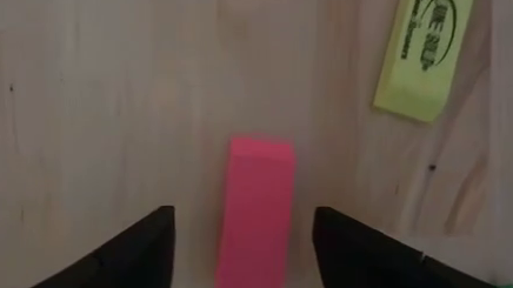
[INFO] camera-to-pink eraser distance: 11.1 centimetres.
